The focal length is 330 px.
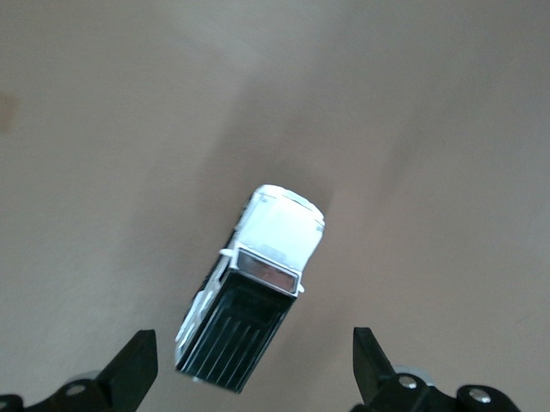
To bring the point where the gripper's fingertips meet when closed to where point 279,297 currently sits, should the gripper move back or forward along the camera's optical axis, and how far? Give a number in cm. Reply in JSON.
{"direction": "forward", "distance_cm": 1.9}

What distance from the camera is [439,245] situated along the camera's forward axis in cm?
25.8

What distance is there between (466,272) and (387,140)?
129 mm

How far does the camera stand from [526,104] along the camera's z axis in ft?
0.802

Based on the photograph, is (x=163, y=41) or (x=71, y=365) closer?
(x=163, y=41)

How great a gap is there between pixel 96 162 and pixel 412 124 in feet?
0.702

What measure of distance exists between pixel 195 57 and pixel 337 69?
0.091 m

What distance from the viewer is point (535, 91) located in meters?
0.243

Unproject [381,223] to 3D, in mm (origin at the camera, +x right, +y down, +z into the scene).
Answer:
(77, 10, 246)

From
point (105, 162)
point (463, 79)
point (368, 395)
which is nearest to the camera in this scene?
point (368, 395)

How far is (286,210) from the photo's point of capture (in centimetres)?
19.2

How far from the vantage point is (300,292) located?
0.248 metres

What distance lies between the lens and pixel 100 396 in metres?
0.101

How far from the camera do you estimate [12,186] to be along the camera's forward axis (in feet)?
0.672

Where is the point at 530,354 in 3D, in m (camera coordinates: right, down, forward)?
(0.225, 0.129, 0.294)

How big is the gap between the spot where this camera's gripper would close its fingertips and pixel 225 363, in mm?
40

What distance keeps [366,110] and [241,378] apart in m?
0.189

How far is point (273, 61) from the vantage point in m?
0.213

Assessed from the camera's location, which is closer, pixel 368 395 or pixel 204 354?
pixel 368 395

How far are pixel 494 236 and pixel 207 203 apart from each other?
0.225 meters

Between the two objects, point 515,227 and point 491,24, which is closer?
point 491,24

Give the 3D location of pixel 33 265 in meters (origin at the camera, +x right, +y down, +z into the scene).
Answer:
(-0.160, 0.037, 0.216)

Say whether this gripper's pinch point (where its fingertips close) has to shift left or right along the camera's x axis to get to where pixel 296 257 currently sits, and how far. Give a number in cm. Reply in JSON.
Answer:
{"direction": "right", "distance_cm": 2.1}

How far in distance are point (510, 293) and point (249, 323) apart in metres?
0.231

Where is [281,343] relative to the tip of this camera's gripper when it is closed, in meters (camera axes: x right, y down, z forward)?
(0.013, 0.041, 0.090)

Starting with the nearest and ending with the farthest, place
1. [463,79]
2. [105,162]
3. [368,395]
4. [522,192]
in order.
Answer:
[368,395], [105,162], [463,79], [522,192]

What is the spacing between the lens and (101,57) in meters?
0.198
